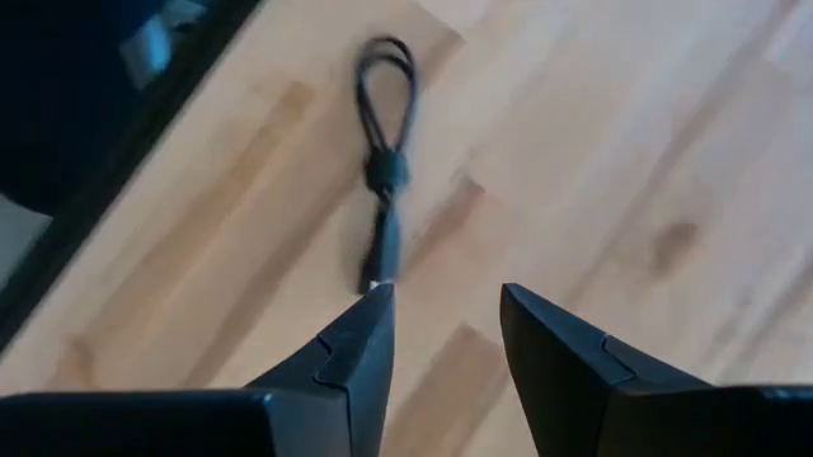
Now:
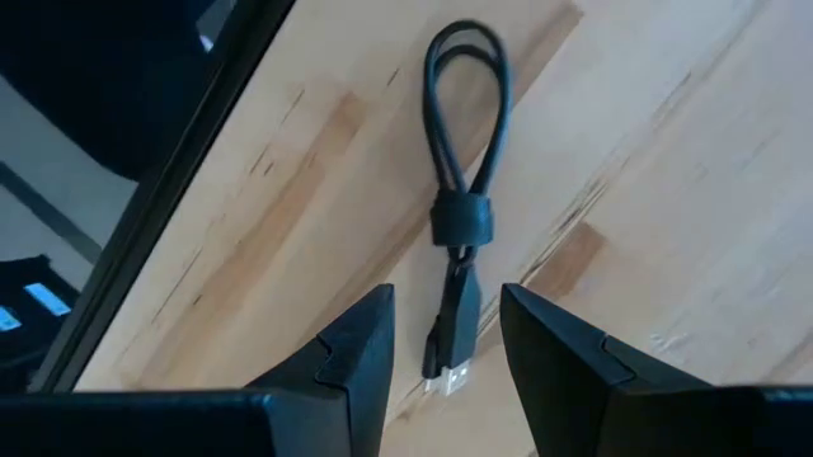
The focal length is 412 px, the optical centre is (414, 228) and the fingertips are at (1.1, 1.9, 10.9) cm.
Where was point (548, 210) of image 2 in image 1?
[444, 168]
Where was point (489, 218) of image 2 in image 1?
[407, 167]
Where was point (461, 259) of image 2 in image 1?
[388, 201]
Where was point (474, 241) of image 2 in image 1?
[396, 183]
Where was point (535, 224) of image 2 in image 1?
[435, 178]
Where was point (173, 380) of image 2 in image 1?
[121, 331]
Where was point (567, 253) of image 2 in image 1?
[457, 198]
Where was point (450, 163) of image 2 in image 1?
[377, 131]
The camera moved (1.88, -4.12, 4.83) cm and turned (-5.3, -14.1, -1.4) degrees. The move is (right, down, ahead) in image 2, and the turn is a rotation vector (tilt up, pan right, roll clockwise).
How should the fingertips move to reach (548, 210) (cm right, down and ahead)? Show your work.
Same point in image 1: (444, 168)
Lens distortion: small
Corrected for the turn = (444, 168) rotated by (5.3, 14.1, 1.4) degrees = (554, 126)
Parallax in y = 126 - 210 = -84 px
Pixels from centre = 126 - 228 = -102 px
Depth = (focal length * move down - pixels from centre * move ahead) / parallax = (412 * (-4.12) - (-102) * 4.83) / (-84) = (-1697.44 - (-492.66)) / (-84) = -1204.78 / (-84) = 14.3 cm
Right of the camera = (x - centre x) * depth / focal length = (548 - 414) * 14.3 / 412 = 4.7 cm
Down from the camera = (y - centre y) * depth / focal length = (210 - 228) * 14.3 / 412 = -0.6 cm
Offset = (right, down, depth) - fingertips = (4.7, -0.6, 14.3) - (1.1, 1.9, 10.9) = (3.6, -2.5, 3.4) cm
Between the fingers? no
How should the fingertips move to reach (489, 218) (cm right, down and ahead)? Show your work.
Same point in image 1: (407, 167)
Lens distortion: small
Corrected for the turn = (407, 167) rotated by (5.3, 14.1, 1.4) degrees = (513, 126)
Parallax in y = 126 - 218 = -92 px
Pixels from centre = 126 - 228 = -102 px
Depth = (focal length * move down - pixels from centre * move ahead) / parallax = (412 * (-4.12) - (-102) * 4.83) / (-92) = (-1697.44 - (-492.66)) / (-92) = -1204.78 / (-92) = 13.1 cm
Right of the camera = (x - centre x) * depth / focal length = (489 - 414) * 13.1 / 412 = 2.4 cm
Down from the camera = (y - centre y) * depth / focal length = (218 - 228) * 13.1 / 412 = -0.3 cm
Offset = (right, down, depth) - fingertips = (2.4, -0.3, 13.1) - (1.1, 1.9, 10.9) = (1.3, -2.2, 2.2) cm
Between the fingers? no
